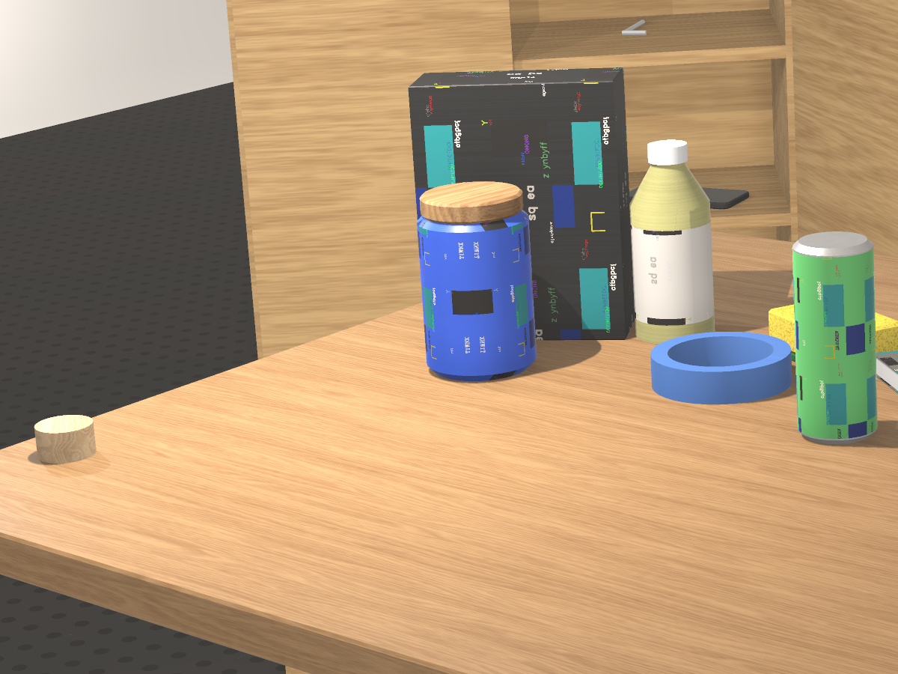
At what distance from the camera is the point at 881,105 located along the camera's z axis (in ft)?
9.449

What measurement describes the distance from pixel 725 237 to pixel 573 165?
1.156 feet

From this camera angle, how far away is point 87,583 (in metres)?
1.618

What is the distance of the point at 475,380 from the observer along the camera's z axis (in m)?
1.920

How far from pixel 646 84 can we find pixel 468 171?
1449 mm

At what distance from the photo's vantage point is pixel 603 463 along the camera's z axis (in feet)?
5.656

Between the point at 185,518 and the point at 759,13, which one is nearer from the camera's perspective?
the point at 185,518

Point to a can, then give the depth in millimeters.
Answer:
(835, 337), 1707 millimeters

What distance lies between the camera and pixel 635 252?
1.979m

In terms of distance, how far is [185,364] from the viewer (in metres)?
4.965

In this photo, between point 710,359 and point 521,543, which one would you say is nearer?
point 521,543

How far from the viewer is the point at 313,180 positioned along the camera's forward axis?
124.48 inches

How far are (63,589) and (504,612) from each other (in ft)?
1.023

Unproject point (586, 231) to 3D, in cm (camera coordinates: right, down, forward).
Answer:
(10.4, -8.0, 198.2)

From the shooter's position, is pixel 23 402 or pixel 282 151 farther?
pixel 23 402

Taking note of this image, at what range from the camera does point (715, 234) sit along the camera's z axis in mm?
2302

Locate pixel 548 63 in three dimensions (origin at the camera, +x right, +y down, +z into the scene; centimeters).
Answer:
(12.0, -32.7, 312.4)

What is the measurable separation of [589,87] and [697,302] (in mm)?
182
